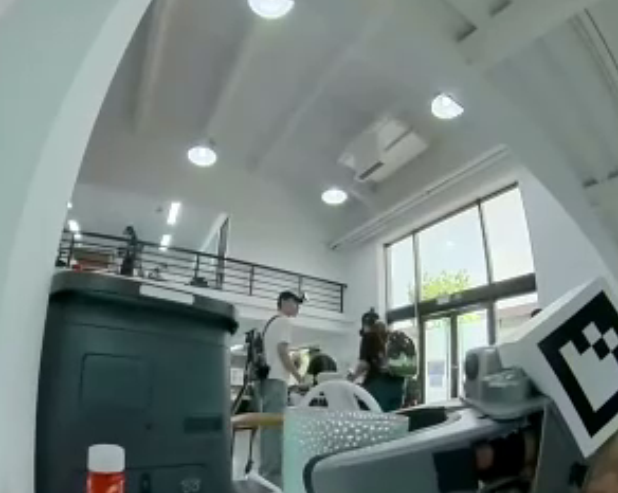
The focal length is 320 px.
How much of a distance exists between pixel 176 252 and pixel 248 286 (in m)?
1.667

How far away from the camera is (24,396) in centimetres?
35.1

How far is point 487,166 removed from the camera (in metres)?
5.365

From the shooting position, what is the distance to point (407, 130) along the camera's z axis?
569.9cm

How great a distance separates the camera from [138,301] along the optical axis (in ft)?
2.073

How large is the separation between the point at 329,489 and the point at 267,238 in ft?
23.205

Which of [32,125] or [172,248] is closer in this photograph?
[32,125]

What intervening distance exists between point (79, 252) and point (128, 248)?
95.6 centimetres

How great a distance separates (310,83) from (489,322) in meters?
4.971

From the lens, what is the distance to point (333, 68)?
4.906 m

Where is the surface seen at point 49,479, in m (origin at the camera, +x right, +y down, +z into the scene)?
(-0.515, 0.424, 0.389)

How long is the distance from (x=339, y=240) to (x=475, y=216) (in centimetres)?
304.7

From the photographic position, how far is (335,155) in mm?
6549

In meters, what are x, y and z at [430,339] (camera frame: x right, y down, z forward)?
(2.560, 1.806, 6.318)

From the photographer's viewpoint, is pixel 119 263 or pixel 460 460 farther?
pixel 119 263

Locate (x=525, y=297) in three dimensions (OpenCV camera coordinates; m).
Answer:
(3.639, 0.638, 4.945)

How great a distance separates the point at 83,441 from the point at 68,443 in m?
0.032

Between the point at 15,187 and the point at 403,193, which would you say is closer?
the point at 15,187

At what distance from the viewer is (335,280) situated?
789.7cm

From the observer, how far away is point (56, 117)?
16.18 inches

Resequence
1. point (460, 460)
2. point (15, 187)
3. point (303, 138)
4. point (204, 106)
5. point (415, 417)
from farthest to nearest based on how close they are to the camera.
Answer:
point (303, 138) → point (204, 106) → point (15, 187) → point (415, 417) → point (460, 460)

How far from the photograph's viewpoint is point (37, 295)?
16.71 inches

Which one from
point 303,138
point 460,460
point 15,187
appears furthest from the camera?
point 303,138
